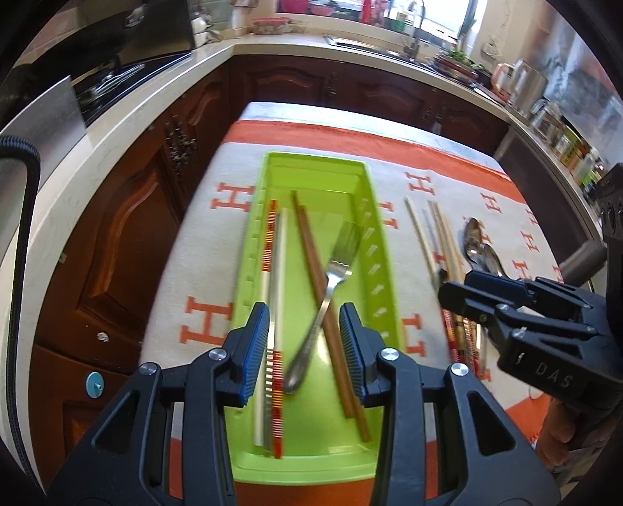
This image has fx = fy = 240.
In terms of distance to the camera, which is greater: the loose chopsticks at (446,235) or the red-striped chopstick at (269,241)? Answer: the loose chopsticks
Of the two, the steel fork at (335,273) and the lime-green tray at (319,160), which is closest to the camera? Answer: the steel fork
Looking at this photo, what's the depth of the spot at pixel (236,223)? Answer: 9.8in
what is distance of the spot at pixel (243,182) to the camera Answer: 11.2in
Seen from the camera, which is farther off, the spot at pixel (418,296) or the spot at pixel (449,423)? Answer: the spot at pixel (418,296)
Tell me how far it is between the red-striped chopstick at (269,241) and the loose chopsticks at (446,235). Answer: 8.8in
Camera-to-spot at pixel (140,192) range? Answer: 12.1in
